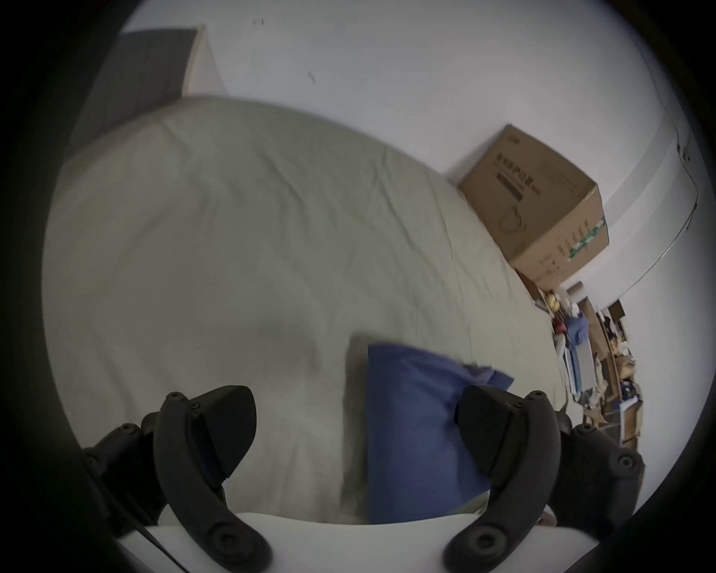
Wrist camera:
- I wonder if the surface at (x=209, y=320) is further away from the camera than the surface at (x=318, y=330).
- no
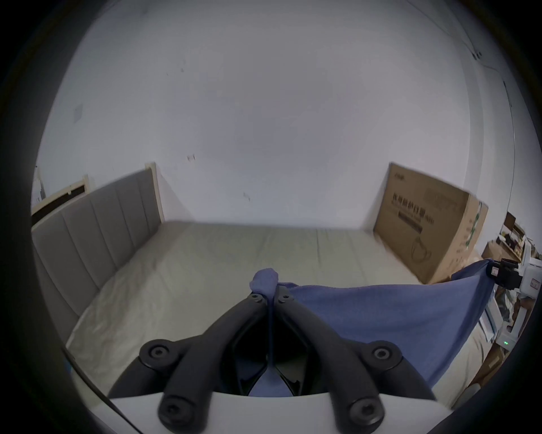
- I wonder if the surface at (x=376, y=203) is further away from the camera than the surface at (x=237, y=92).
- yes
